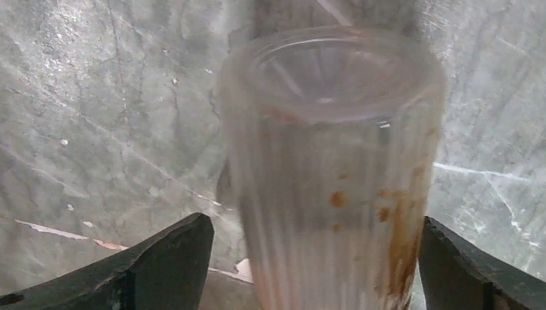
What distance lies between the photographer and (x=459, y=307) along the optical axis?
3.66 inches

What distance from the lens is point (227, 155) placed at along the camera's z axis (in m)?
0.149

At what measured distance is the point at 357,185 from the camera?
0.099m

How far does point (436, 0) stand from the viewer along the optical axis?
116 mm

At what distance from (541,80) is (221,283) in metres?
0.146

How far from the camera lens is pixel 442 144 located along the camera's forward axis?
0.142 m

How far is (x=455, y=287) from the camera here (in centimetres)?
9.5

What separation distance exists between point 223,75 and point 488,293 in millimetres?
90

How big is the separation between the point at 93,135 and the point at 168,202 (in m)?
0.034

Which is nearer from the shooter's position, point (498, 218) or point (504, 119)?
point (504, 119)

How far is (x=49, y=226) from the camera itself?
0.566 ft

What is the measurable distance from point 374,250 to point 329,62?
0.165 ft

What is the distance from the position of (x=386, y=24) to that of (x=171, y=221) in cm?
10.5

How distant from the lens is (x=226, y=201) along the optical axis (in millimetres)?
161

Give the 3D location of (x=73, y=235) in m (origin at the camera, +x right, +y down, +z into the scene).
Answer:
(-0.076, 0.031, 0.175)

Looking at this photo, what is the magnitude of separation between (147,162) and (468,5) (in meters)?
0.113

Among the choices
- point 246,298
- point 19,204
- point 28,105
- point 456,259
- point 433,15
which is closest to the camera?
point 456,259

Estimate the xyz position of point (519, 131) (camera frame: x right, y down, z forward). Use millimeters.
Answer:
(84, -8, 137)

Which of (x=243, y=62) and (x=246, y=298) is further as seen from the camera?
(x=246, y=298)

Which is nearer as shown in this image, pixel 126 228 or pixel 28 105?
pixel 28 105

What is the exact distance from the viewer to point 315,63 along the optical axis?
0.372ft

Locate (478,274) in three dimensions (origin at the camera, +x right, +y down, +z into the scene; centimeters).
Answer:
(4.4, 2.5, 8.6)

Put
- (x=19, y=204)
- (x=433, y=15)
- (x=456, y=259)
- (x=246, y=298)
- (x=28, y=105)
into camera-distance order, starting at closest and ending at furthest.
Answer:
(x=456, y=259), (x=433, y=15), (x=28, y=105), (x=19, y=204), (x=246, y=298)
